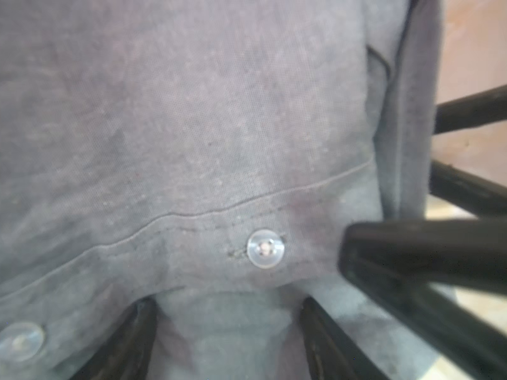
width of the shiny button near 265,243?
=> 13mm
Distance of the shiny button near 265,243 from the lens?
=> 72mm
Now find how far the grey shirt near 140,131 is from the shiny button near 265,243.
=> 54mm
